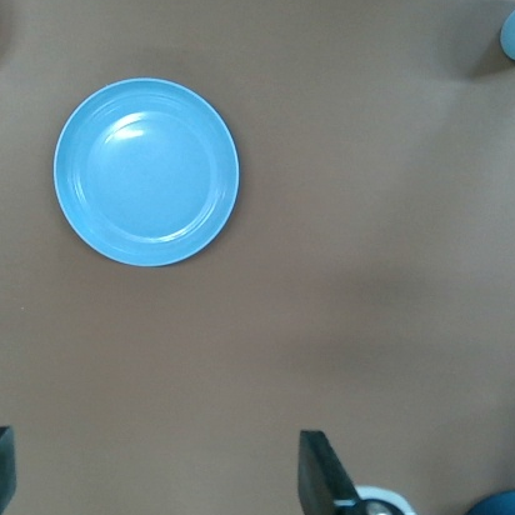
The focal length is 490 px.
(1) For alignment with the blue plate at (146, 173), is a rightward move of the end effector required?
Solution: no
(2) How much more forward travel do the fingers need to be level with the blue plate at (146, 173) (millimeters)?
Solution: about 386 mm
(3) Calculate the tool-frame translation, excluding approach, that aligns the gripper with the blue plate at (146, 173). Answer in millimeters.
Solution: left: 36 mm / up: 118 mm
